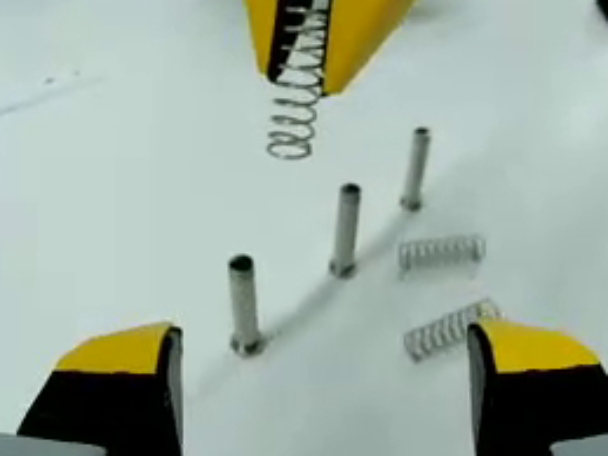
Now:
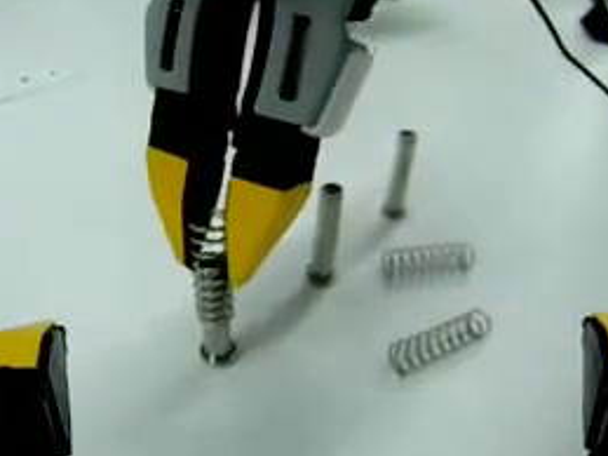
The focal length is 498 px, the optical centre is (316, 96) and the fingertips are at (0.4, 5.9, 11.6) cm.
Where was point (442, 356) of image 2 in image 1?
[454, 343]
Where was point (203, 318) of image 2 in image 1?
[235, 310]
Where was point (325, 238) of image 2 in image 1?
[345, 235]
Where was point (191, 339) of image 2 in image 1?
[221, 331]
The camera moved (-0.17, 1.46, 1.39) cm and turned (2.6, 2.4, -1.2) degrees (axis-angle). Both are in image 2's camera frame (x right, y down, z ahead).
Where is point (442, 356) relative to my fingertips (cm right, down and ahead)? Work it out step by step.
Match in image 1: (454, 343)
Lens distortion: noticeable, but triangulation still works here
Without the rotation = (454, 343) rotated by (-2.6, -2.4, 1.2) degrees = (429, 372)
Parallax in y = 372 - 356 = 16 px
Pixels from centre = 372 - 96 = 276 px
Depth = (focal length · move down - pixels from centre · move ahead) / parallax = (498 · 1.46 - 276 · 1.39) / 16 = (727.08 - 383.64) / 16 = 343.44 / 16 = 21.5 cm
Right of the camera ≈ 6.2 cm
Down from the camera ≈ 12.8 cm
Offset = (right, down, depth) - fingertips = (6.2, 12.8, 21.5) - (0.4, 5.9, 11.6) = (5.8, 6.9, 9.9) cm
Would closing now pinch that exact spot? no
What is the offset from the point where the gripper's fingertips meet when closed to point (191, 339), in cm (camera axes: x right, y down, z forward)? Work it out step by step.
Match in image 1: (221, 331)
Lens distortion: too large to triangulate
Depth by eye ≈ 21.1 cm
Right of the camera ≈ -5.9 cm
Down from the camera ≈ 11.5 cm
Offset = (right, down, depth) - fingertips = (-5.9, 11.5, 21.1) - (0.4, 5.9, 11.6) = (-6.3, 5.6, 9.5) cm
Would closing now pinch that exact spot? no
